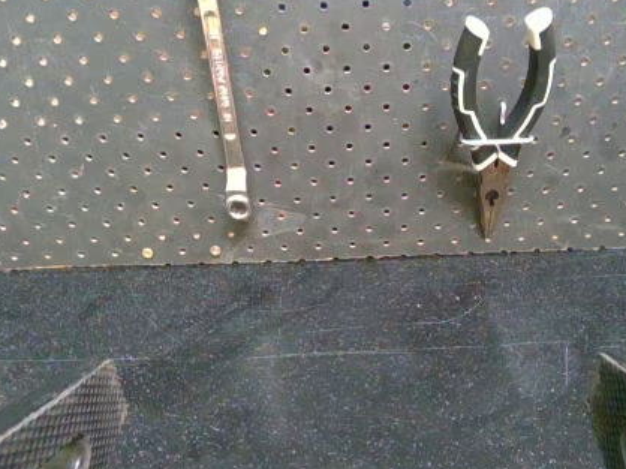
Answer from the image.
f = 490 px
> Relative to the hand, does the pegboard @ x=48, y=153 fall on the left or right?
left
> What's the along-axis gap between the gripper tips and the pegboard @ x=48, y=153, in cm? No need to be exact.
about 23 cm
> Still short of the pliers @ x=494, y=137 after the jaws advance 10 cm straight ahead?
yes
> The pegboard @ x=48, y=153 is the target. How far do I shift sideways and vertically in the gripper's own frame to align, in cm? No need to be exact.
22 cm to the left, 4 cm down
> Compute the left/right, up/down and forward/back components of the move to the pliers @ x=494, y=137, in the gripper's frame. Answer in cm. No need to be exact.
8 cm to the right, 2 cm down, 23 cm forward
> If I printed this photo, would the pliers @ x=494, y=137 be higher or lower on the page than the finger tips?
higher
